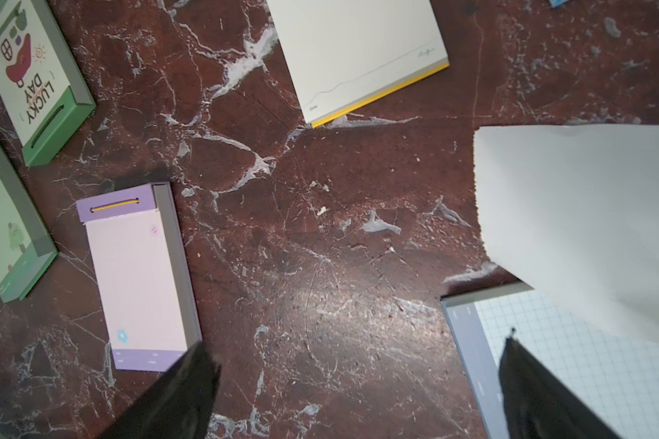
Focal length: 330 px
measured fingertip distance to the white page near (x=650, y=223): 14.9 cm.
